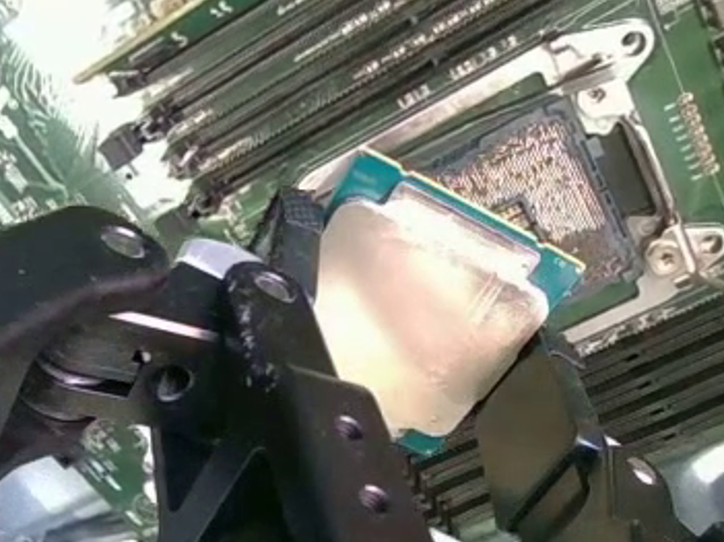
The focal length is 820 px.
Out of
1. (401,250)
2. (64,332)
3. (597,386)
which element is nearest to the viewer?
(64,332)

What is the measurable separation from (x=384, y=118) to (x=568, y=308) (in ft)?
0.228

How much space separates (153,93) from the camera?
7.49 inches

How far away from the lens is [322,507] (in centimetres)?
7.2

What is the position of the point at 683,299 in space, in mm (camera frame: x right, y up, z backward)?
(85, -8, -215)

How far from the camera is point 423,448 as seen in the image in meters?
0.160

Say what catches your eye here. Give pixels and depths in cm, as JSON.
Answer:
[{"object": "cpu", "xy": [434, 308], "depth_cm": 14.2}]

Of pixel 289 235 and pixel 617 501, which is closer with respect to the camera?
pixel 617 501

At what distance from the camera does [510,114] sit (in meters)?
0.192

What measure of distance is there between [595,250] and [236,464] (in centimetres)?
13.9

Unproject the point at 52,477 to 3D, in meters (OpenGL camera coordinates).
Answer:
(-0.101, -0.067, -0.261)

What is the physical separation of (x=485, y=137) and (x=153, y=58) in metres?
0.076

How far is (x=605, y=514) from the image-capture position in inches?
4.10

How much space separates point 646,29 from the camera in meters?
0.185

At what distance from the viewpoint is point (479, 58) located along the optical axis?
0.189 m

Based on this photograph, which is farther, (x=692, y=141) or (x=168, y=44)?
(x=692, y=141)

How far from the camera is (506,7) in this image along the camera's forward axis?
183mm

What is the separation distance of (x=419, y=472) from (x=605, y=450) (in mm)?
122
